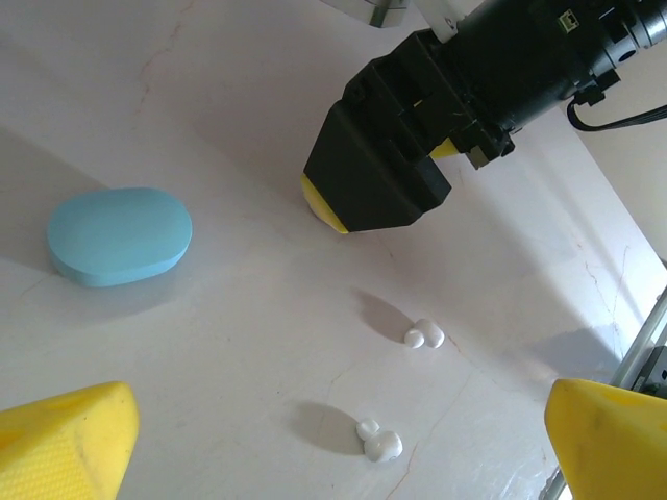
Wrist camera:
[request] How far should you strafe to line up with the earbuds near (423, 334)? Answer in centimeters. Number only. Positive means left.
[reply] -5.5
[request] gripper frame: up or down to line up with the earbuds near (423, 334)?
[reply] down
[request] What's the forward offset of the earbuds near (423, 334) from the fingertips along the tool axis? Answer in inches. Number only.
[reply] 5.8
